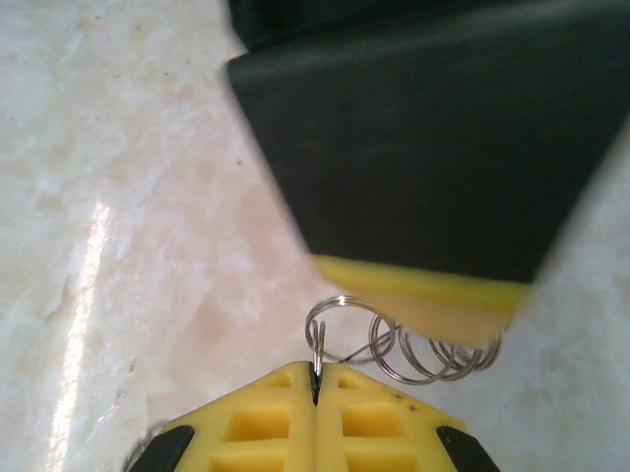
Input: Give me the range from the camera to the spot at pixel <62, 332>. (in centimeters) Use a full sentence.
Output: From where the picture was taken, the spot at pixel <62, 332> is about 20.6 cm away.
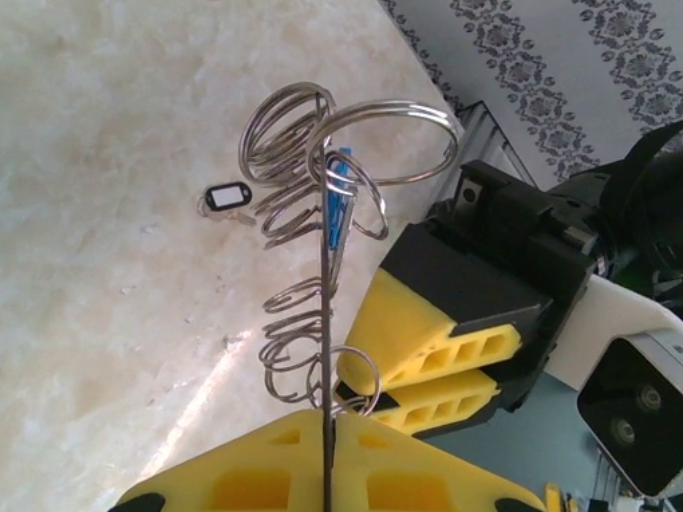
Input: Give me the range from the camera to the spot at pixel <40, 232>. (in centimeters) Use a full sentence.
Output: From where the picture was taken, the spot at pixel <40, 232> is about 35.8 cm away.
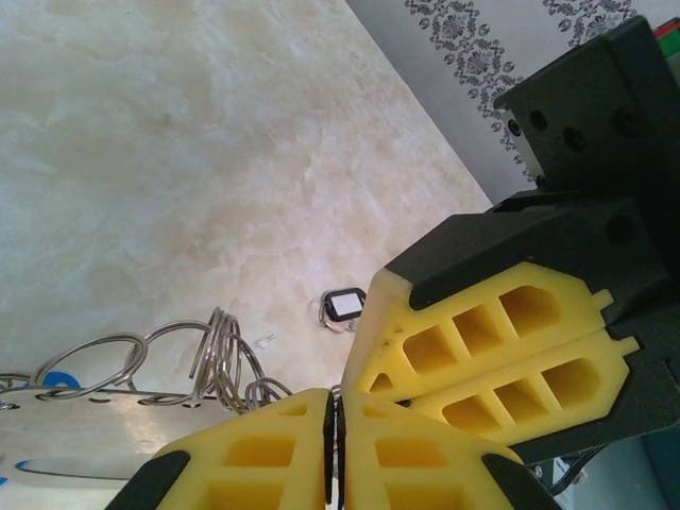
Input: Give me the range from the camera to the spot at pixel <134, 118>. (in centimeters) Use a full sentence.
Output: From where the picture was taken, the spot at pixel <134, 118> is about 25.2 cm away.
